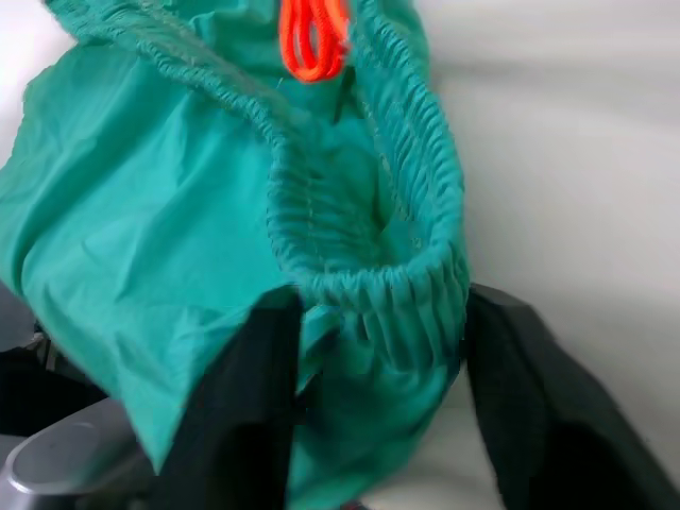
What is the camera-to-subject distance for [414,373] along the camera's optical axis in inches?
3.35

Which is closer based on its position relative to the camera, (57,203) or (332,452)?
(332,452)

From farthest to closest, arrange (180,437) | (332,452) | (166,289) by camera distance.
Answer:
1. (166,289)
2. (332,452)
3. (180,437)

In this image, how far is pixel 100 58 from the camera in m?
0.202

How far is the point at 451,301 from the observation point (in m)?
0.079

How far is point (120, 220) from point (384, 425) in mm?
136

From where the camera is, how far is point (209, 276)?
14.6 cm

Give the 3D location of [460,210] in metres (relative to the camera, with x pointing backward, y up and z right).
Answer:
(-0.080, 0.008, 0.024)

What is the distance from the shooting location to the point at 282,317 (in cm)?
7.4

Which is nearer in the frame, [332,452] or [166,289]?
[332,452]

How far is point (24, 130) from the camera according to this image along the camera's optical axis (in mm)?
228

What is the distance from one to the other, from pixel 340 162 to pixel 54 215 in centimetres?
15.2

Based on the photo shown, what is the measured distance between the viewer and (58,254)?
18.9cm

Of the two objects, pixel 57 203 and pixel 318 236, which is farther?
pixel 57 203

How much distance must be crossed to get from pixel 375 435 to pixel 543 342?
42 mm

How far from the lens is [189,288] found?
0.480 feet

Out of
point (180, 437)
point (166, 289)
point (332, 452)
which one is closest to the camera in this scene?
point (180, 437)

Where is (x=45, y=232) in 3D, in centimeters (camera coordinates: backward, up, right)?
(-20.3, 1.0, -14.1)

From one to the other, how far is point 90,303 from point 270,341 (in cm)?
12.6

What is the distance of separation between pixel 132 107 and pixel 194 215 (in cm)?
7.1

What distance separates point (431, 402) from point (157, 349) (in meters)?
0.092

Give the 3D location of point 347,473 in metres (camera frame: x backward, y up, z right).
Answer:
(-0.096, -0.050, 0.003)

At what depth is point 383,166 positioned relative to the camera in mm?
128
